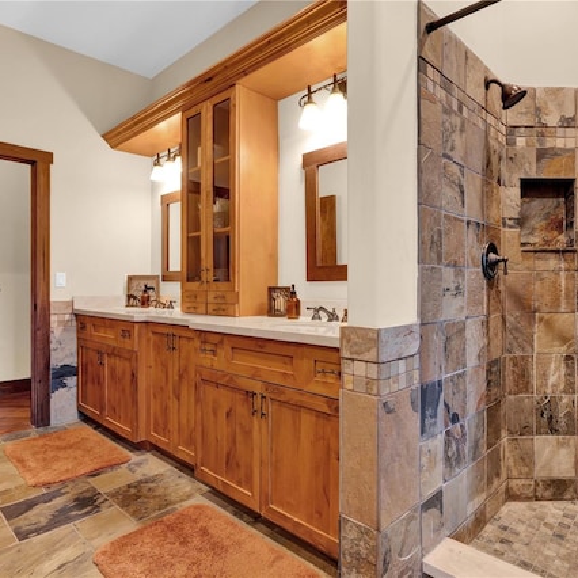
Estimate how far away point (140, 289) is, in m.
3.791
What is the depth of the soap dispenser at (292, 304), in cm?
255.9
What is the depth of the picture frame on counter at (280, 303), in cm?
267.6
